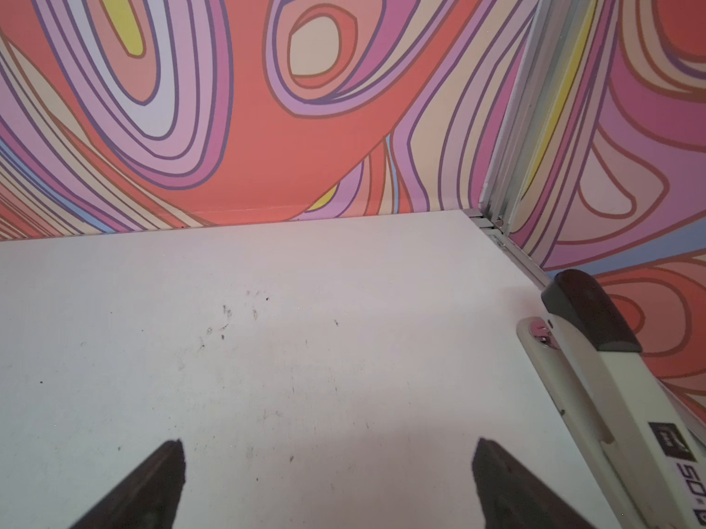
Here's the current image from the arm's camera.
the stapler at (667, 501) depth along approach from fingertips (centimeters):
3
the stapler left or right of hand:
right
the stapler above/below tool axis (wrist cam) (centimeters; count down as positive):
+7
